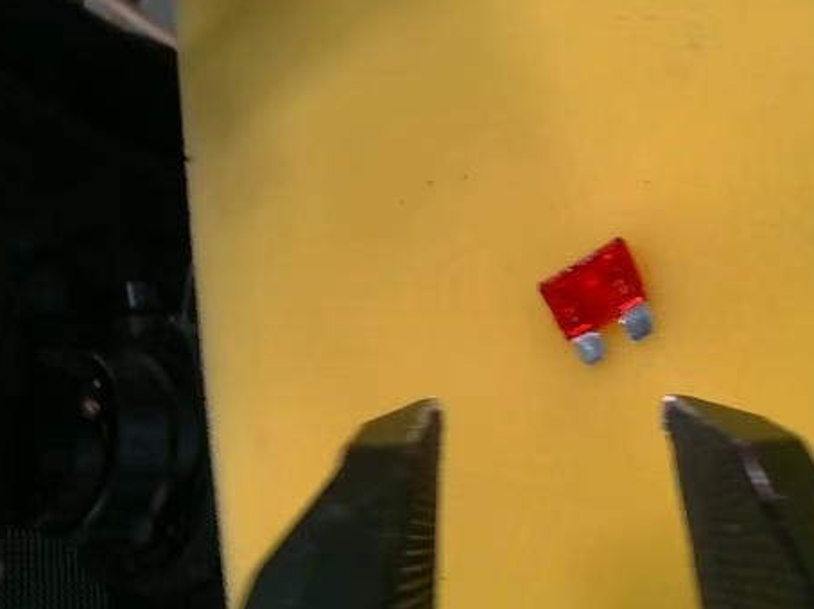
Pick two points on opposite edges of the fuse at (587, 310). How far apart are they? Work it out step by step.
Physical span: about 1.8 cm
Endpoints: (558, 326), (642, 282)
Span in pixels = sqrt((642 - 558)^2 + (326 - 282)^2) = 95 px
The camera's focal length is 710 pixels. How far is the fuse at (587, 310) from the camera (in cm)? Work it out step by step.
Depth = focal length * physical span / span in pixels = 710 * 1.8 / 95 = 13.5 cm
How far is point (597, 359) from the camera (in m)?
0.136
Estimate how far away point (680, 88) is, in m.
0.139
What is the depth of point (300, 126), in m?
0.202
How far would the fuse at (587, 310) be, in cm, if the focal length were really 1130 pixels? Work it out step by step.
Depth = focal length * physical span / span in pixels = 1130 * 1.8 / 95 = 21.4 cm
